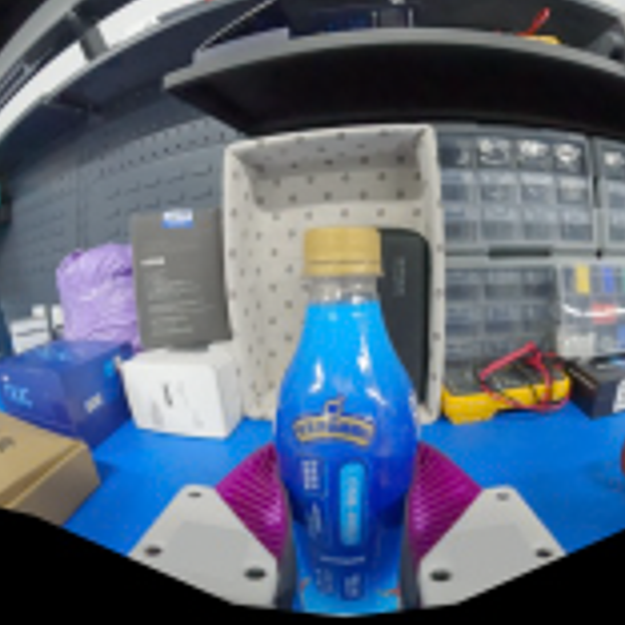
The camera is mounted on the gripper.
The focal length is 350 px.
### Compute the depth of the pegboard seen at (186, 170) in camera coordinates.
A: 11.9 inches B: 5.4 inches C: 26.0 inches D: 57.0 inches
C: 26.0 inches

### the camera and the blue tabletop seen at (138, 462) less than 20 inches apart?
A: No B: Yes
B: Yes

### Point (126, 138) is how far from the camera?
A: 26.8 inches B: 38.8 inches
A: 26.8 inches

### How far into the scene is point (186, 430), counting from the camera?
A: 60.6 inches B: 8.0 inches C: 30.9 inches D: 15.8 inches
D: 15.8 inches

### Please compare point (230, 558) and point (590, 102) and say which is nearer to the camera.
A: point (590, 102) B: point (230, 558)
B: point (230, 558)

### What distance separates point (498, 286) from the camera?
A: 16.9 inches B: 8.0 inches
A: 16.9 inches

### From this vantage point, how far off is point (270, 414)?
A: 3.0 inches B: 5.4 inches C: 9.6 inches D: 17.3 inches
D: 17.3 inches

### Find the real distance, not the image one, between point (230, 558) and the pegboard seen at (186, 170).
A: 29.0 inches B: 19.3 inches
A: 29.0 inches

